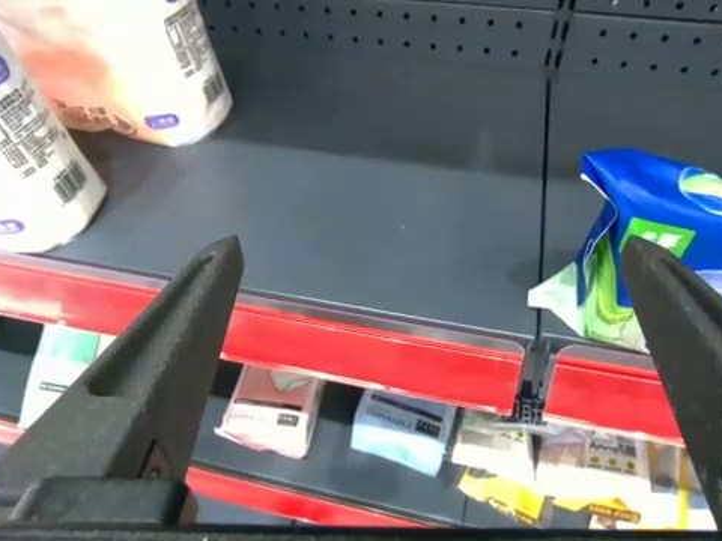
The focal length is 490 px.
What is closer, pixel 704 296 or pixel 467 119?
pixel 704 296

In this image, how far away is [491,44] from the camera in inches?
16.95

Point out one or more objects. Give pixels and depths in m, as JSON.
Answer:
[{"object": "tissue packs", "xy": [2, 120], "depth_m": 0.271}]

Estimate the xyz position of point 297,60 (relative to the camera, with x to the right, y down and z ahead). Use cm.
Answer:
(-6.0, -19.6, 46.6)

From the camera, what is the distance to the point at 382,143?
1.220ft

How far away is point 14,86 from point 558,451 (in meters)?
0.578

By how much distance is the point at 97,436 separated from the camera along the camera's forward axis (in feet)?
0.242

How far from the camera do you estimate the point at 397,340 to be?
26.6cm

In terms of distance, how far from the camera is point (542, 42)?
0.419 meters

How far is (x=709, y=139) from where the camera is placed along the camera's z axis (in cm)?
34.7

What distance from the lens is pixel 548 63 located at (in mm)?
429

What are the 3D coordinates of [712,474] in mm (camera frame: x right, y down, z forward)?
(64, 37, 87)

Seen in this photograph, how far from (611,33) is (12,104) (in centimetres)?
42.8

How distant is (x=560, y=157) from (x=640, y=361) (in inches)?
6.76

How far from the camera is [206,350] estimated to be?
0.352 ft

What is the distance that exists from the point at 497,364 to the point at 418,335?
0.043 meters

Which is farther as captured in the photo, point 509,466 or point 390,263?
point 509,466

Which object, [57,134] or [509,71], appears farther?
[509,71]
